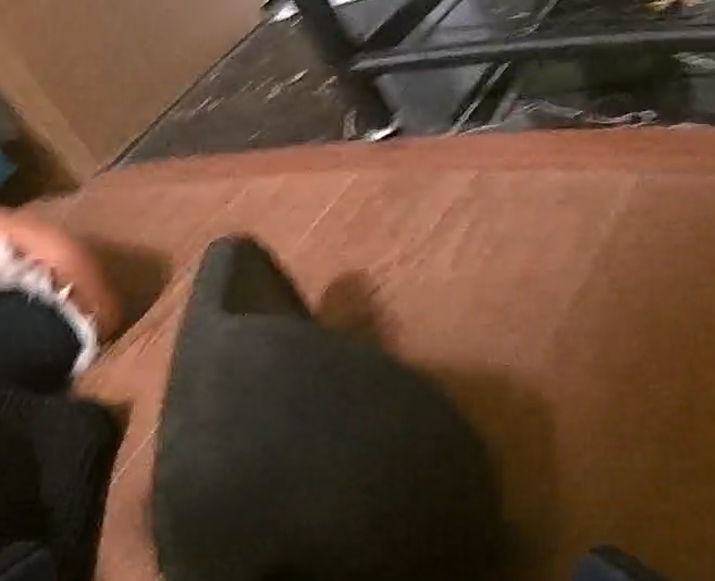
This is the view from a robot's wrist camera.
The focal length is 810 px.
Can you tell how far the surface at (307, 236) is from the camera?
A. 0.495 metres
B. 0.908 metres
A. 0.495 metres
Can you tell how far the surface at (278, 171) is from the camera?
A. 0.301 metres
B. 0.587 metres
B. 0.587 metres
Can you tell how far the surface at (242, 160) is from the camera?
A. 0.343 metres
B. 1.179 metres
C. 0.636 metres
C. 0.636 metres
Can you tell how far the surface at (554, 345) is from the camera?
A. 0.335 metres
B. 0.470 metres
A. 0.335 metres
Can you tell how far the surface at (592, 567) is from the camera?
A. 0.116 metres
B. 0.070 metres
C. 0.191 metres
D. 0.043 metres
A. 0.116 metres
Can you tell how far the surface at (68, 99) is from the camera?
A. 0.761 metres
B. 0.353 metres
A. 0.761 metres
